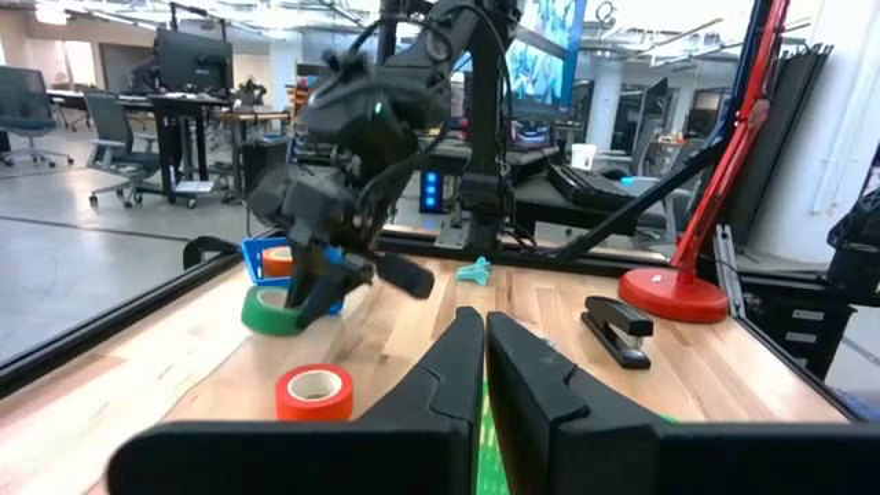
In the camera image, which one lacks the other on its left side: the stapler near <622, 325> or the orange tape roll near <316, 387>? the orange tape roll
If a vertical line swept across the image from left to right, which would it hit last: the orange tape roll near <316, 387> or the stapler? the stapler
